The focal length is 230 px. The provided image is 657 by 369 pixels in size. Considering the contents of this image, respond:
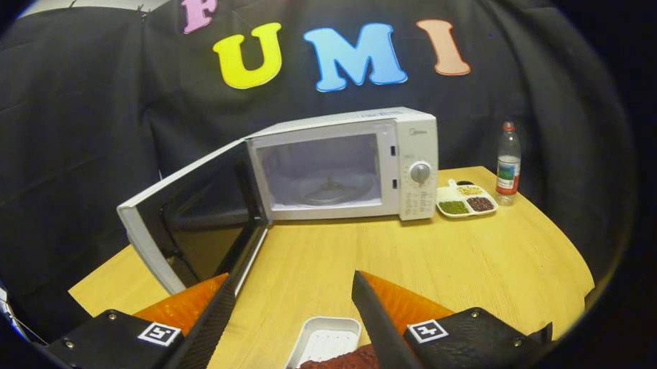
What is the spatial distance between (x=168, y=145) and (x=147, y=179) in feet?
0.68

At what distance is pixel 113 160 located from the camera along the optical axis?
0.65m

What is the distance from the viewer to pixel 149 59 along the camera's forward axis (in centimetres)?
71.3

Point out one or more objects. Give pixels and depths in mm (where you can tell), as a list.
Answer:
- white microwave [355, 166]: 469 mm
- white tray [318, 356]: 208 mm
- glass turntable [330, 192]
- plastic bottle [508, 167]
- wooden table [473, 262]: 311 mm

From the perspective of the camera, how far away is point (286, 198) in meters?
0.53

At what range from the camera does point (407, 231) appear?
436 millimetres

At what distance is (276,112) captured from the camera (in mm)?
858

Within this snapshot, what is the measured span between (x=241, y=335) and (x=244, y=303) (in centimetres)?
7.3

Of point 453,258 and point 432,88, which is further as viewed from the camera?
point 432,88

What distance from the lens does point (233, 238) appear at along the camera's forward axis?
34.7 centimetres

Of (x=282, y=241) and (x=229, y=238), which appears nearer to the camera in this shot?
(x=229, y=238)

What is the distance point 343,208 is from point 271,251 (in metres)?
0.18

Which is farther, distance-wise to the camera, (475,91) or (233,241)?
(475,91)

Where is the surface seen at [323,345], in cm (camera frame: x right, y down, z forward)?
(0.4, 23.0, 22.5)

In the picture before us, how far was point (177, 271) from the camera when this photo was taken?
18.8 centimetres

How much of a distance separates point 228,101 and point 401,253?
34.80 inches

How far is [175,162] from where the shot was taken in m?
0.91

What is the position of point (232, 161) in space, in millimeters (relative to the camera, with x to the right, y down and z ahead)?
(-165, -47, 379)
